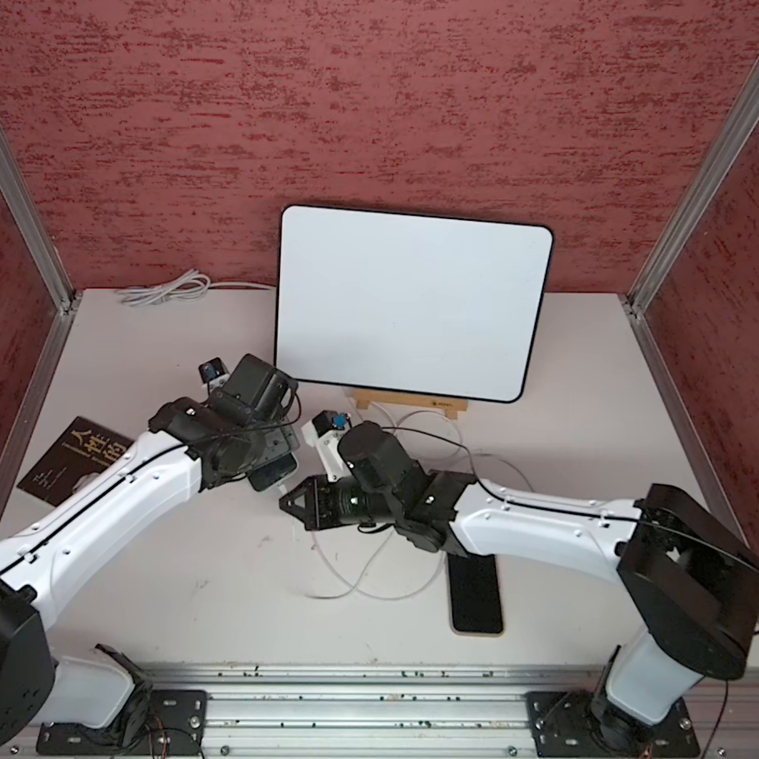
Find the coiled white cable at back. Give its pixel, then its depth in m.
(134, 296), 1.193 m
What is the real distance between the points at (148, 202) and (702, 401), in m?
1.060
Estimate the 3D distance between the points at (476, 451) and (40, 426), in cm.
74.6
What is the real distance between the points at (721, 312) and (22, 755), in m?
1.220
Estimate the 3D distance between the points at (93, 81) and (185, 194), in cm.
23.2
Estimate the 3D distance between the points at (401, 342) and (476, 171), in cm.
33.9
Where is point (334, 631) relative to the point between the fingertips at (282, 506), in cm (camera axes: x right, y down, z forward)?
7.2, 17.2, 0.7
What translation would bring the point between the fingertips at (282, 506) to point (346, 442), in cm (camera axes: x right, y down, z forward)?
8.3, -10.8, -13.5
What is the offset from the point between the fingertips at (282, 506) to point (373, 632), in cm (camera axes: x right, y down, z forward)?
12.5, 17.5, 0.8
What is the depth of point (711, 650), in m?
0.450
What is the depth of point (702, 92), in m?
0.946
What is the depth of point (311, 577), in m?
0.874
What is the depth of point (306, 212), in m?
0.934
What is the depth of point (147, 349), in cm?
115.0
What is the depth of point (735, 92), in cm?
94.0
